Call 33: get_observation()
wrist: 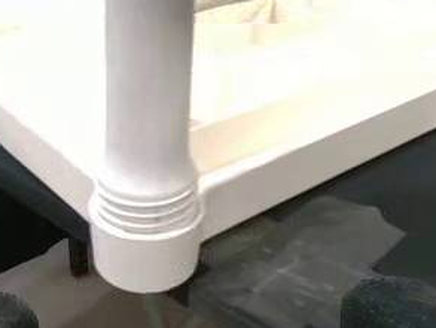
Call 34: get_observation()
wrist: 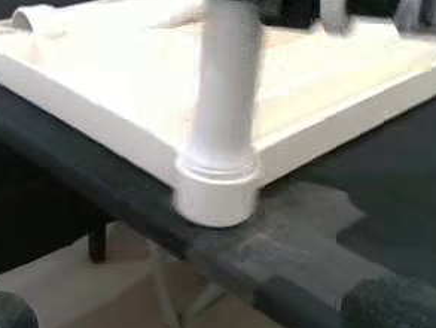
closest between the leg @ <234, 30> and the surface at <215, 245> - The leg @ <234, 30>.
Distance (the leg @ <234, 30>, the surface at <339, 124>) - 7in.
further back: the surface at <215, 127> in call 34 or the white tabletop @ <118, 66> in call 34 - The white tabletop @ <118, 66> in call 34.
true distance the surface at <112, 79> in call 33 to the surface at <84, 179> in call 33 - 3in.
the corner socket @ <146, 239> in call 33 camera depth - 10in.
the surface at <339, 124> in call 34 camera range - 19in.
